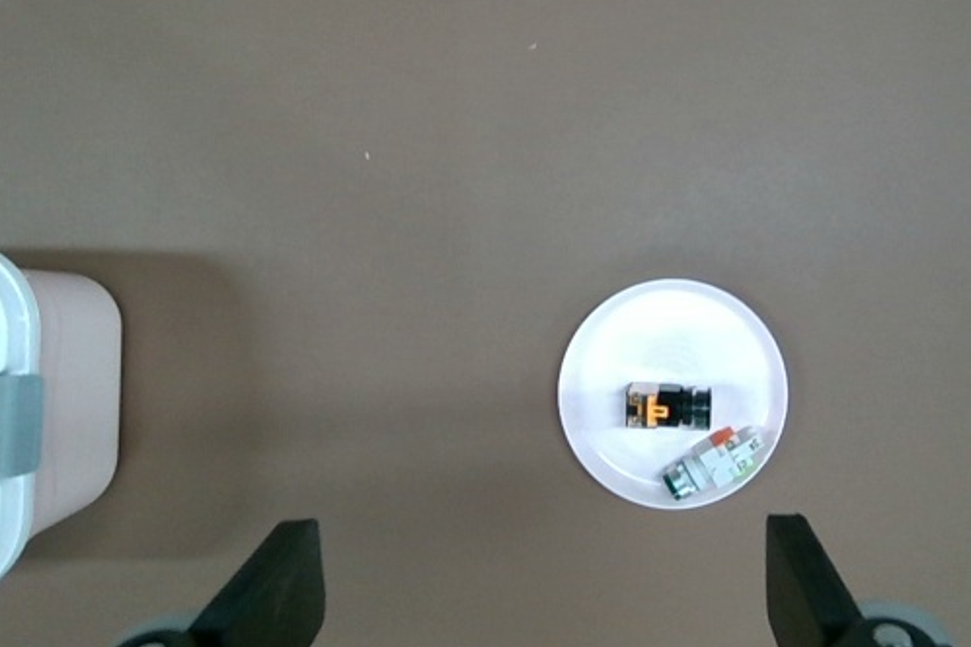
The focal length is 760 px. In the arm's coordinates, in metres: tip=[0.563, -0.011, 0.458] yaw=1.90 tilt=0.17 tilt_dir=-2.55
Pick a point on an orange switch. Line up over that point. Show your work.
Orange switch: at (667, 406)
Spot straight below the gripper: (600, 354)
Offset right in the image ≈ 0.053 m
Offset up in the image ≈ -0.038 m
Image right, in the arm's axes = (cos(yaw), sin(yaw)) = (cos(1.90), sin(1.90)) = (-0.323, 0.946)
Image up, in the arm's axes = (-sin(yaw), cos(yaw)) = (-0.946, -0.323)
Move = offset right × image right + offset up × image up = 0.053 × (-0.323, 0.946) + (-0.038) × (-0.946, -0.323) = (0.019, 0.062) m
New position = tip + move = (0.563, -0.011) + (0.019, 0.062) = (0.582, 0.051) m
Length of the move = √(0.019² + 0.062²) = 0.065 m
Already lined up (within 0.02 m)? 0.065 ≥ 0.02, so no
